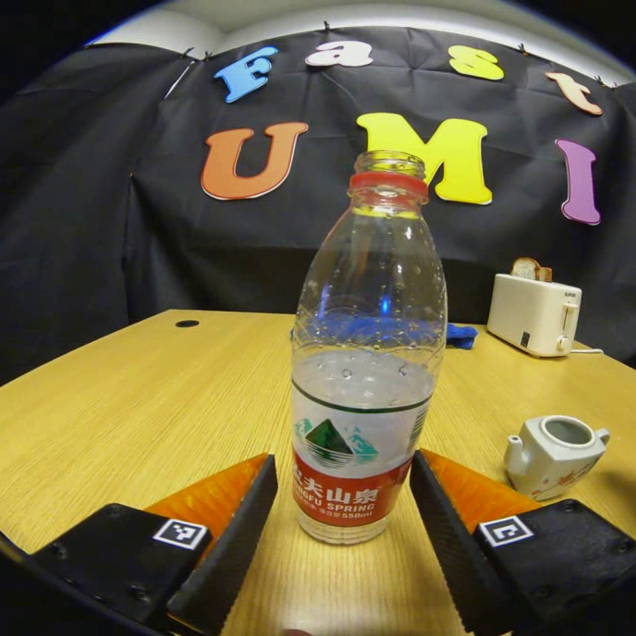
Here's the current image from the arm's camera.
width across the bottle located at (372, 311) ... 5.6cm
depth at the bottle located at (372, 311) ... 9.4cm
